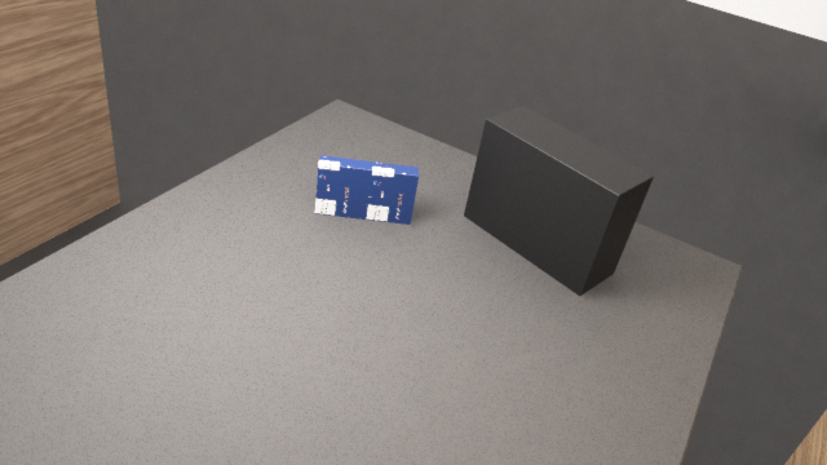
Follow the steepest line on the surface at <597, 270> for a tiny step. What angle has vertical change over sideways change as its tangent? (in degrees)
90 deg
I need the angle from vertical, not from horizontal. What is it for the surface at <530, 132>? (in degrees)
90 deg
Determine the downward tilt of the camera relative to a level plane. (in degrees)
36 deg
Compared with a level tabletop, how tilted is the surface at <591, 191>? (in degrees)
90 deg
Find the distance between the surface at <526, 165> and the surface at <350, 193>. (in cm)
26.0 centimetres
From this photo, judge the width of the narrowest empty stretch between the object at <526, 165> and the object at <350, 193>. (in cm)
8.7 centimetres
